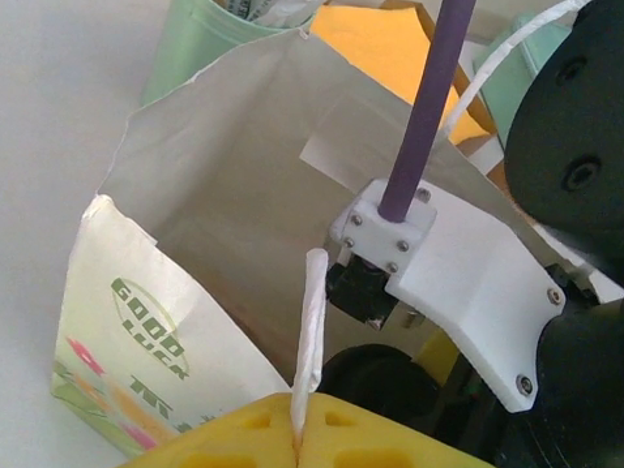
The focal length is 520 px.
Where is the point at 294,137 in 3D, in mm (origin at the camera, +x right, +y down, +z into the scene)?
(-8, -45, 239)

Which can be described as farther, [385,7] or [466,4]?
[385,7]

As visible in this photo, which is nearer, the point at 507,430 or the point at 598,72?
the point at 598,72

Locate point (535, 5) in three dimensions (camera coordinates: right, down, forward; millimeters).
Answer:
(355, -363, 822)

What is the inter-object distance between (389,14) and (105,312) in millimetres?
593

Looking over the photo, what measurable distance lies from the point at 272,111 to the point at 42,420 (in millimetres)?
248

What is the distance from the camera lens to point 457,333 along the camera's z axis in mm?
146

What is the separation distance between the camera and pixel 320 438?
7.3 centimetres

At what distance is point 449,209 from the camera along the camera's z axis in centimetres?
16.6

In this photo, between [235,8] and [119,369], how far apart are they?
0.297 metres

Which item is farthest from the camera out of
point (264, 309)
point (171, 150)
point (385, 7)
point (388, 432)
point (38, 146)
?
point (385, 7)

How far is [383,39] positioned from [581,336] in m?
0.535

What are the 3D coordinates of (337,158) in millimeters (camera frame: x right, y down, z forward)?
(11, -34, 231)

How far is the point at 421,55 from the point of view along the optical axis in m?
0.642

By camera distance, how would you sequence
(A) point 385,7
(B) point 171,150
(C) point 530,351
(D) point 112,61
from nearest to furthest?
1. (C) point 530,351
2. (B) point 171,150
3. (D) point 112,61
4. (A) point 385,7

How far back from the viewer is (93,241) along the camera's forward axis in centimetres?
13.1

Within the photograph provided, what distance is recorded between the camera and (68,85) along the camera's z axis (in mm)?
438

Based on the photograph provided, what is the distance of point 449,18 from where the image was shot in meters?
0.111

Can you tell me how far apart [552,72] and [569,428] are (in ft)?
0.326

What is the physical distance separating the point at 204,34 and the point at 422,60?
35.9cm

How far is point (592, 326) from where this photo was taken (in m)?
0.150

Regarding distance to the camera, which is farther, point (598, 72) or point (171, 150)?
point (171, 150)

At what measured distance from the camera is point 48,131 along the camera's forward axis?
0.410m
